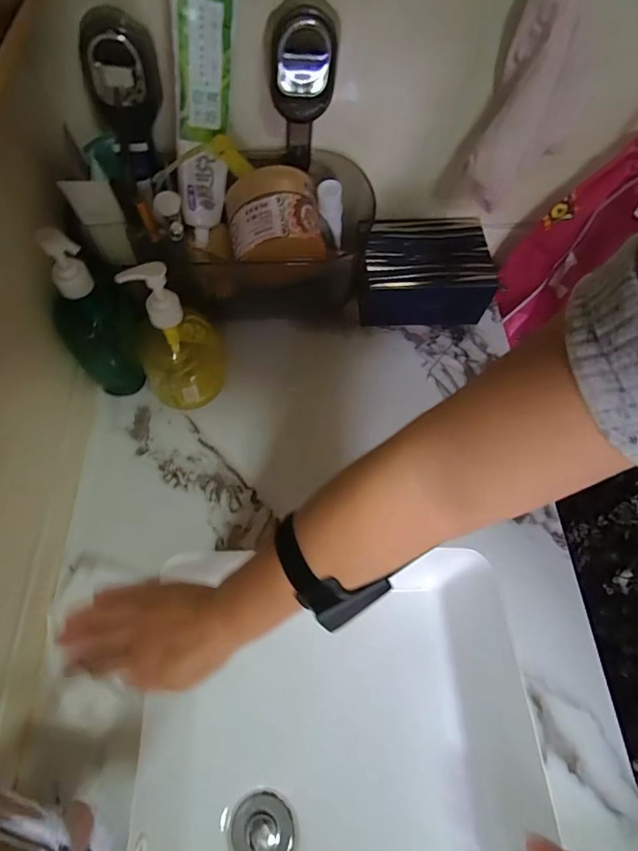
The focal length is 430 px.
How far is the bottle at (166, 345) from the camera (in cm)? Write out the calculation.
Opposite edges: (151, 261), (198, 408)
Real span ≈ 15.7 cm
Span in the image = √((198 - 151)² + (408 - 261)²) = 154 px
Depth = focal length · real span / span in the image = 430 · 15.7 / 154 = 43.8 cm
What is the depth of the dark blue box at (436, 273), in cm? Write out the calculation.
Opposite edges: (358, 277), (498, 277)
Real span ≈ 17.6 cm
Span in the image = 498 - 358 = 140 px
Depth = focal length · real span / span in the image = 430 · 17.6 / 140 = 54.1 cm
